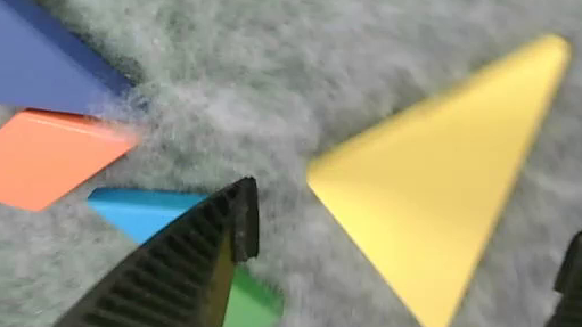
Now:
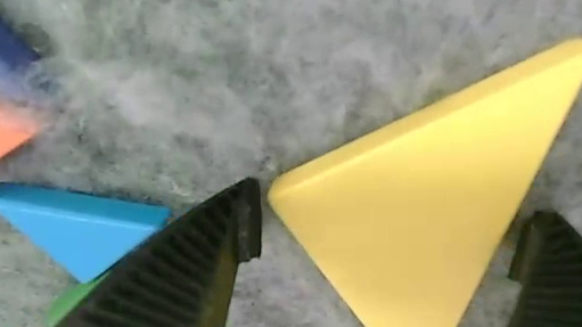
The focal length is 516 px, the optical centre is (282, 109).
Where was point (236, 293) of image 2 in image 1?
[298, 268]
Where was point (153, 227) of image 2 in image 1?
hidden
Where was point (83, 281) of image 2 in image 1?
hidden
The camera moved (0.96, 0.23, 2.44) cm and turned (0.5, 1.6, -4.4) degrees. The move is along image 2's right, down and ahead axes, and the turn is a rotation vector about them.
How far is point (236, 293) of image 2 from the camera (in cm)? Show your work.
Same point in image 1: (298, 268)
Lens distortion: small
Without the rotation = (298, 268) rotated by (-0.5, -1.6, 4.4) degrees = (271, 273)
Disparity in x = 271 - 236 = 35 px
Pixels from centre = 271 - 282 = -11 px
Depth = (focal length * move right - pixels from centre * move ahead) / disparity = (516 * 0.96 - (-11) * 2.44) / 35 = (495.36 - (-26.84)) / 35 = 522.2 / 35 = 14.9 cm
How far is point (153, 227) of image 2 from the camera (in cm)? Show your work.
Same point in image 1: hidden, so can't triangulate
Estimated depth: about 13.2 cm
